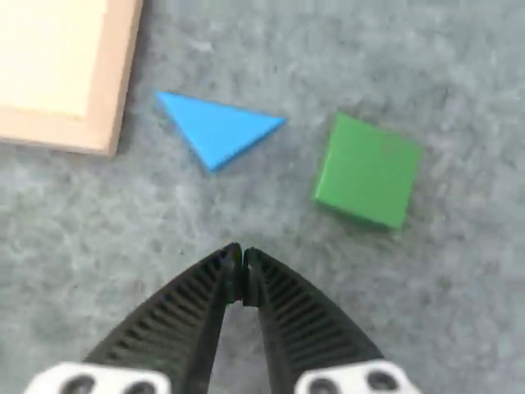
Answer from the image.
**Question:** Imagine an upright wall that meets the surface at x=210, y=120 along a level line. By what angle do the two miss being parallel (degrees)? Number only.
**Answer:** 89

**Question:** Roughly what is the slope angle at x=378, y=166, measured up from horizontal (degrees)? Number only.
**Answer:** 0

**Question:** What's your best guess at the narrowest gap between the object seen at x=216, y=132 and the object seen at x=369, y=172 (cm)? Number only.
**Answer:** 1.8

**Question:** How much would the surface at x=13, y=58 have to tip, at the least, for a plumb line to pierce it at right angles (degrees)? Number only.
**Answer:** 1

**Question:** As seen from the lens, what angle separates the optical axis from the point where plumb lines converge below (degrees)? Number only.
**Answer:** 11

